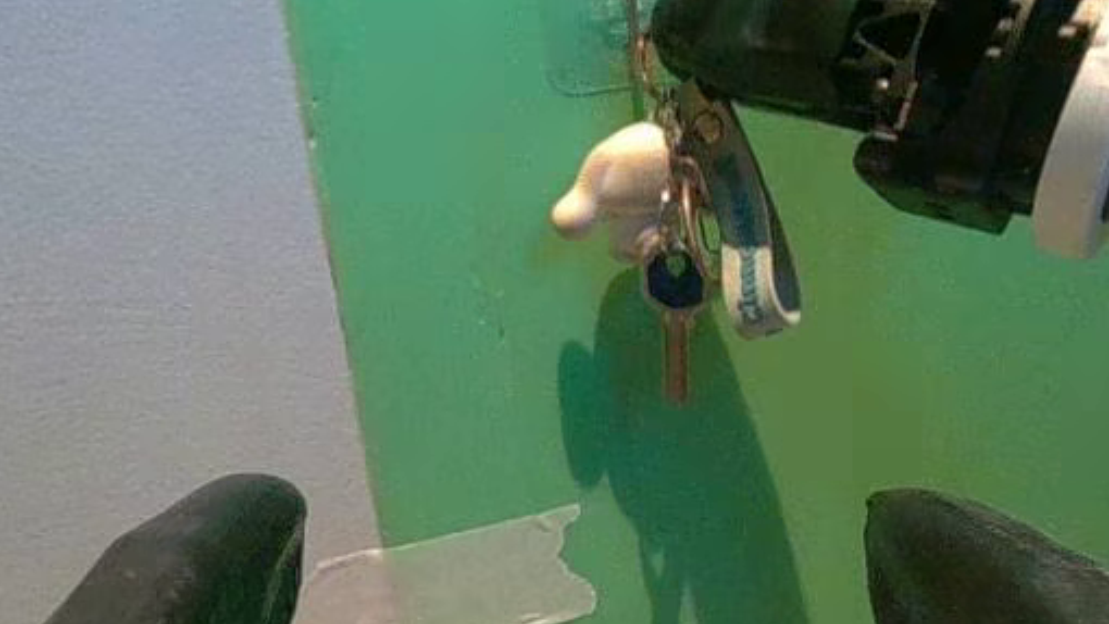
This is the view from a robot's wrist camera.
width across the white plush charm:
2.5 cm
